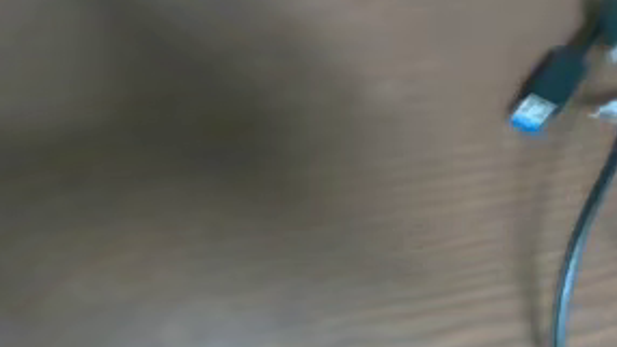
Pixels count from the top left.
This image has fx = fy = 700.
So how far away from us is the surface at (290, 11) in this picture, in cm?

25.3 cm

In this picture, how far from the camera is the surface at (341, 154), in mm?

245 mm

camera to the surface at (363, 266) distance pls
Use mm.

238 mm

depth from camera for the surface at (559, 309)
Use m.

0.252 m

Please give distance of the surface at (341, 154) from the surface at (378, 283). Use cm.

4.7 cm

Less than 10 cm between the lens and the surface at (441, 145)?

no

